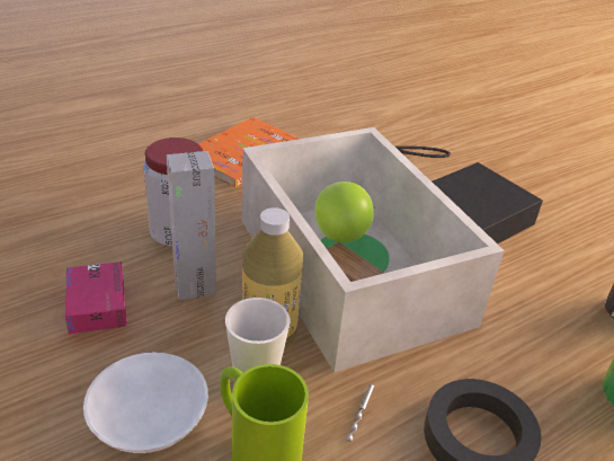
Can you tell how far the point at 115,435 is from the camera in inches? Round it. Spell it out. Answer: twenty-five inches
I want to know how far the box at 95,298 is from the camera. (Unit: inches) Round it. Spell it out. Answer: thirty inches
Could you estimate how far the point at 464,304 is from the camera in inches? Round it. Spell it out. Answer: thirty inches
Find the difference in distance from the camera, the point at 481,207 versus the point at 236,348. (Unit: inches) Round it. Spell it out. Answer: eleven inches
